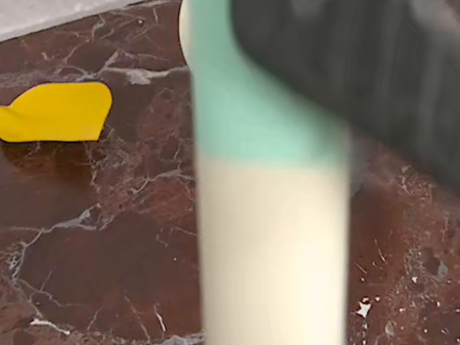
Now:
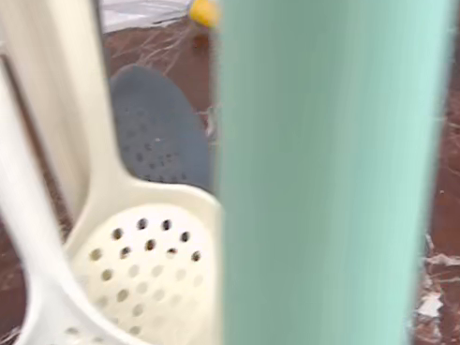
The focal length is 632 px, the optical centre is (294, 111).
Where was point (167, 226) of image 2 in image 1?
out of view
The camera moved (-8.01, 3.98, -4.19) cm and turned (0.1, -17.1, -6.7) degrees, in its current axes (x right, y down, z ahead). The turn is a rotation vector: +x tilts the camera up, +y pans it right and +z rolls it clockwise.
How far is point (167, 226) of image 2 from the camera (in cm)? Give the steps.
In image 1: out of view, so can't triangulate
Depth by eye ≈ 31.2 cm
